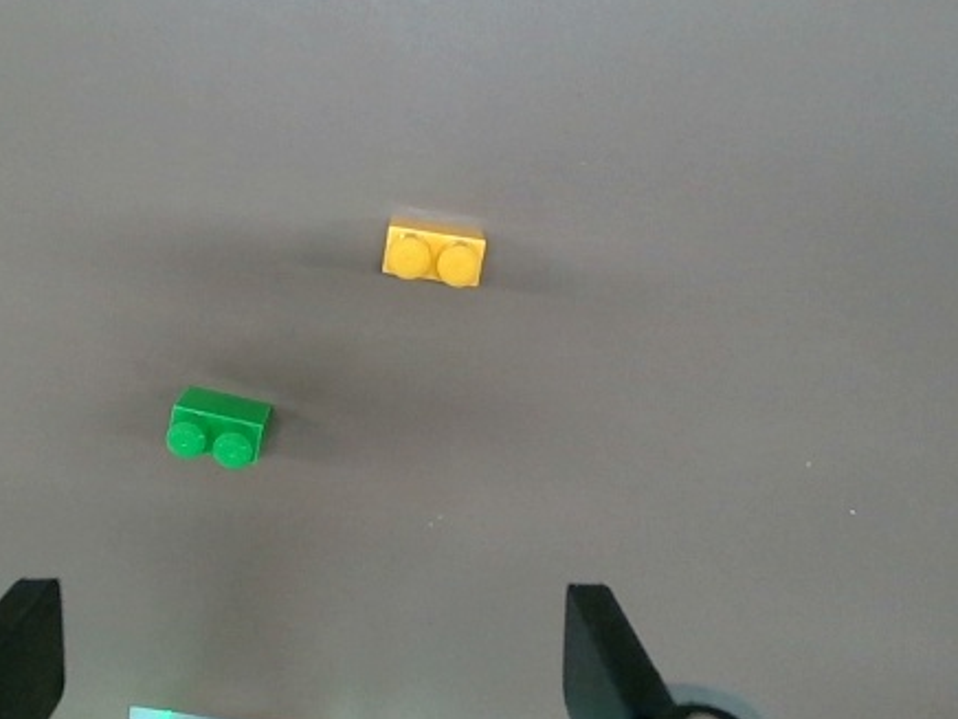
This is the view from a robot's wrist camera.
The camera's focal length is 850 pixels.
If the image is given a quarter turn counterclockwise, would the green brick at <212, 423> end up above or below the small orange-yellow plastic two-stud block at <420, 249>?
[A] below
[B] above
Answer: A
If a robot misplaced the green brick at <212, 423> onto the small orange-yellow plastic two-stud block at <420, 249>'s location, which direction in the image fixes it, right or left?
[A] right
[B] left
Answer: B
